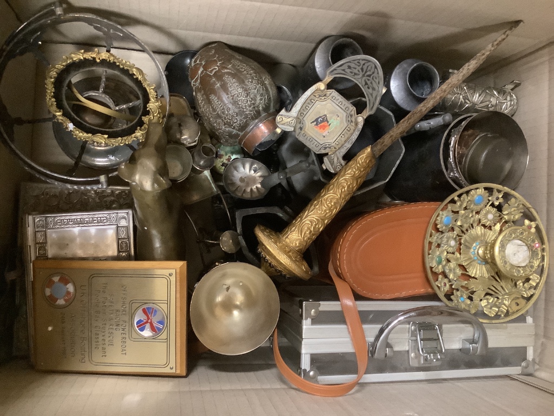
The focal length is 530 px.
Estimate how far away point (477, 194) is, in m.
0.583
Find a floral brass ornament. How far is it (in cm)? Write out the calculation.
Position in the image: (487, 252)
Edge pixels: (470, 187), (505, 321)
Size in pixels = √((505 − 470)² + (321 − 187)²) = 138 px
Actual size ≈ 15.3 cm
Distance = focal length × actual size ÷ size in pixels = 530 × 15.3 ÷ 138 = 58.8 cm
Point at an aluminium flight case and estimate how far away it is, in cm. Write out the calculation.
Position in the image: (404, 343)
Edge pixels: (277, 327), (532, 352)
Size in pixels = √((532 − 277)² + (352 − 327)²) = 256 px
Actual size ≈ 28.1 cm
Distance = focal length × actual size ÷ size in pixels = 530 × 28.1 ÷ 256 = 58.2 cm
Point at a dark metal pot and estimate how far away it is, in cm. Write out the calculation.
Position in the image: (460, 158)
Edge pixels: (388, 181), (525, 137)
Size in pixels = √((525 − 388)² + (181 − 137)²) = 144 px
Actual size ≈ 16.4 cm
Distance = focal length × actual size ÷ size in pixels = 530 × 16.4 ÷ 144 = 60.4 cm
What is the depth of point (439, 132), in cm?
59.8
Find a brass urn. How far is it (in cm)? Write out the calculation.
Position in the image: (234, 97)
Edge pixels: (203, 47), (266, 147)
Size in pixels = √((266 − 203)² + (147 − 47)²) = 118 px
Actual size ≈ 12.5 cm
Distance = focal length × actual size ÷ size in pixels = 530 × 12.5 ÷ 118 = 56.1 cm
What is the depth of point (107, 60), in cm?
53.5
